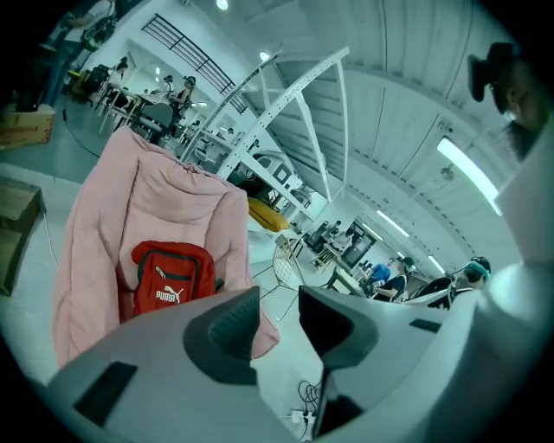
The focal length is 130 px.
Who's closer to the camera, pixel (165, 273) or pixel (268, 119)?
Checking pixel (165, 273) against pixel (268, 119), the one with less depth is pixel (165, 273).
Who's closer to the camera, pixel (177, 206) or pixel (175, 297)?
Checking pixel (177, 206) against pixel (175, 297), the one with less depth is pixel (175, 297).
Who's closer to the camera, pixel (295, 150) or pixel (205, 296)?
Checking pixel (295, 150) against pixel (205, 296), the one with less depth is pixel (205, 296).
what depth is pixel (253, 241) at
(in cm)
The distance between the camera and pixel (253, 241) comes out to 189.9 centimetres.
how far is pixel (295, 150) from pixel (177, 206) in real life
(in cm)
The distance separating pixel (177, 206) and pixel (295, 150) is roughly 121.1 centimetres.
How far is pixel (268, 119) located from pixel (205, 296) (cm)?
The distance from pixel (268, 119) to pixel (205, 296) is 72.6 centimetres.
